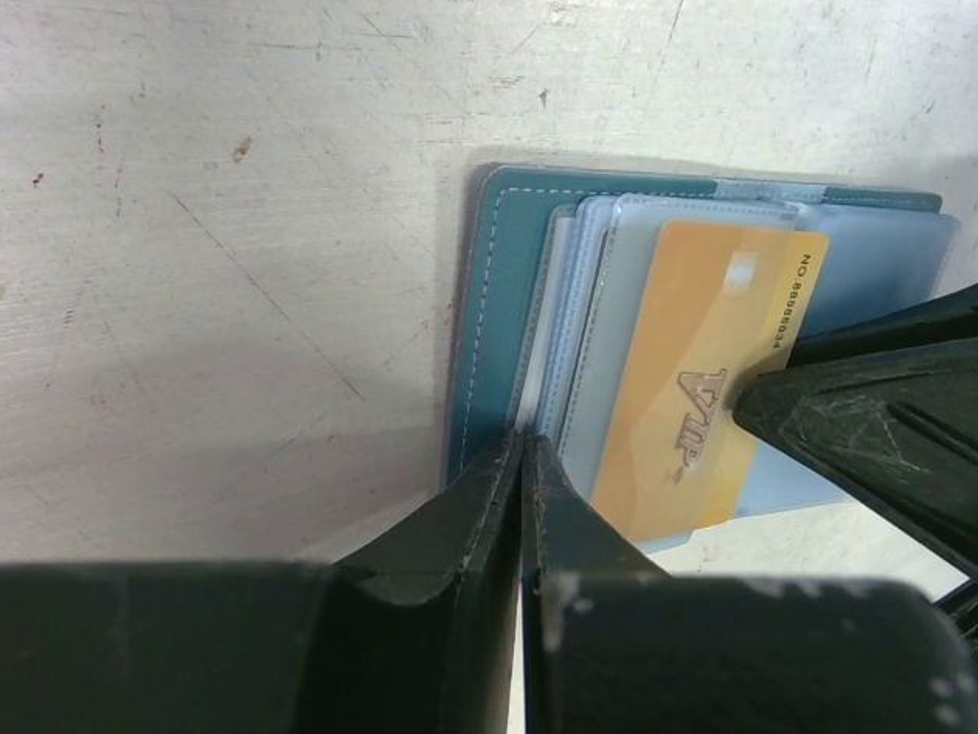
Q: I need the distance between the fingertips and the tan credit card at (x=733, y=275). [centimetres]
A: That's about 6.3 cm.
